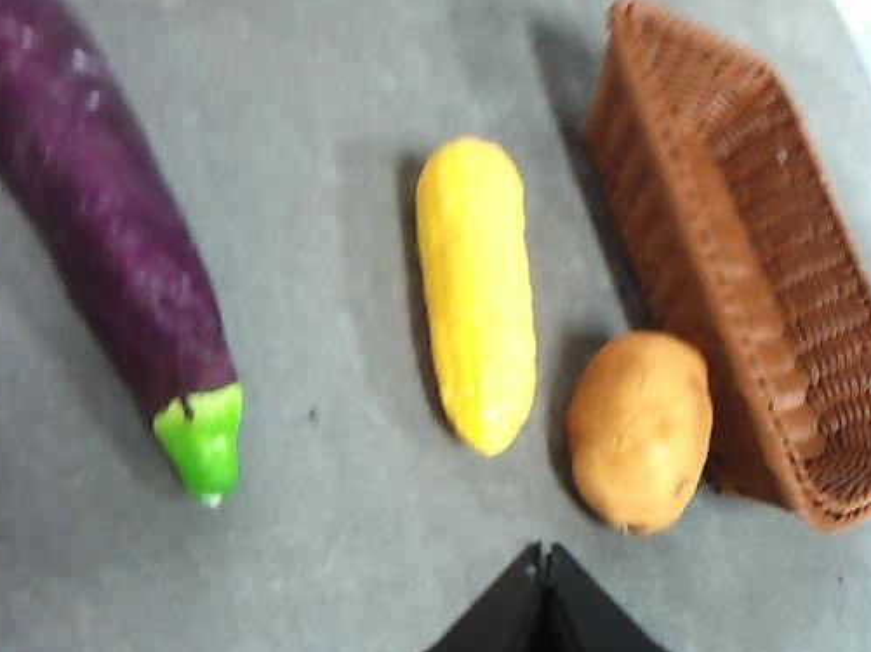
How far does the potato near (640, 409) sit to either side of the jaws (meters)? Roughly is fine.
0.04m to the right.

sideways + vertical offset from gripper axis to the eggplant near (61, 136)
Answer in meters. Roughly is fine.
0.13m to the left, 0.07m up.

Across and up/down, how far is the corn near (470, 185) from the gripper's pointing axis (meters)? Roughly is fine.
0.03m to the left, 0.05m up.

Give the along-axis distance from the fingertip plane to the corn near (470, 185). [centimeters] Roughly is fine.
Roughly 21cm.

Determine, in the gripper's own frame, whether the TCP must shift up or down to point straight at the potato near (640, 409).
Down.

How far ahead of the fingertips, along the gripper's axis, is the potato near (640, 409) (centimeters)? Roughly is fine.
Roughly 19cm.

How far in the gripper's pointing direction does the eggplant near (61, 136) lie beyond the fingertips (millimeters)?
Roughly 107mm.

